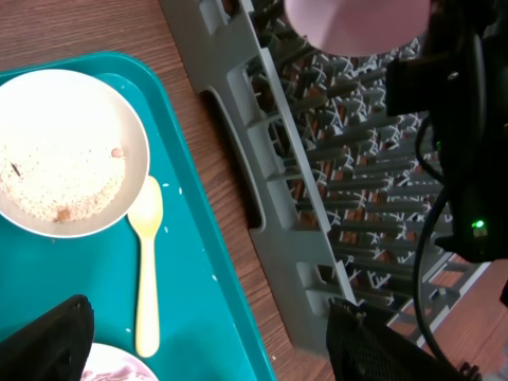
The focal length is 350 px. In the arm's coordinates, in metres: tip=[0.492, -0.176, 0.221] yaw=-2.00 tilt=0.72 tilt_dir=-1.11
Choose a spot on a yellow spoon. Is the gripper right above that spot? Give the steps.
Yellow spoon: at (145, 212)
Where the gripper would land: (81, 248)
Gap right in the picture ≈ 0.052 m
Gap up in the picture ≈ 0.031 m
Picture right, in the arm's axes = (cos(yaw), sin(yaw)) = (cos(-2.00), sin(-2.00)) = (-0.416, -0.909)
Picture up, in the arm's axes = (-sin(yaw), cos(yaw)) = (0.909, -0.416)
Move = gap right × picture right + gap up × picture up = 0.052 × (-0.416, -0.909) + 0.031 × (0.909, -0.416) = (0.007, -0.060) m
Goal = tip + move = (0.492, -0.176) + (0.007, -0.060) = (0.499, -0.236) m
Distance to move = √(0.007² + (-0.060)²) = 0.060 m
Lined up (within 0.02 m)? 0.060 ≥ 0.02, so no
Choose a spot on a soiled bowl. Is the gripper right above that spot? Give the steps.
Soiled bowl: at (52, 98)
Where the gripper would land: (81, 248)
Gap right in the picture ≈ -0.030 m
Gap up in the picture ≈ 0.116 m
Picture right, in the arm's axes = (cos(yaw), sin(yaw)) = (cos(-2.00), sin(-2.00)) = (-0.416, -0.909)
Picture up, in the arm's axes = (-sin(yaw), cos(yaw)) = (0.909, -0.416)
Move = gap right × picture right + gap up × picture up = -0.030 × (-0.416, -0.909) + 0.116 × (0.909, -0.416) = (0.118, -0.021) m
Goal = tip + move = (0.492, -0.176) + (0.118, -0.021) = (0.610, -0.197) m
Distance to move = √(0.118² + (-0.021)²) = 0.120 m
Lined up (within 0.02 m)? 0.120 ≥ 0.02, so no
